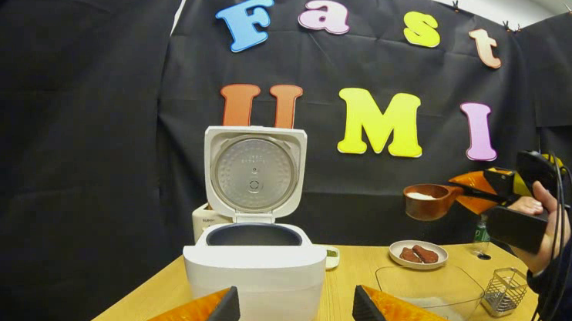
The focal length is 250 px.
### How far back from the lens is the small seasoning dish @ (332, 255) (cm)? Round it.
65

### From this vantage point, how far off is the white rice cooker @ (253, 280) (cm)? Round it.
29

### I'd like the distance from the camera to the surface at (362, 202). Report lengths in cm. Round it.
85

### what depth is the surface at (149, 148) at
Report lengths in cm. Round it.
82

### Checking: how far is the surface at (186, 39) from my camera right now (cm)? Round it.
87

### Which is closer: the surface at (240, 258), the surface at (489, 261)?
surface at (240, 258)

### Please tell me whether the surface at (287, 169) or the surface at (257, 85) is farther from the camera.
surface at (257, 85)

